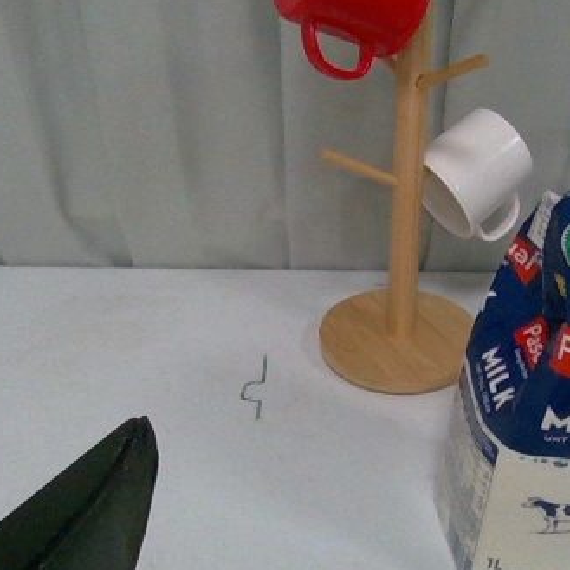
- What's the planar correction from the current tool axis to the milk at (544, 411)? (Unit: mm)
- Right by 66 millimetres, then down by 122 millimetres
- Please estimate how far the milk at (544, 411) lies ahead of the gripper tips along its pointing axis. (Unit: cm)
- 14 centimetres
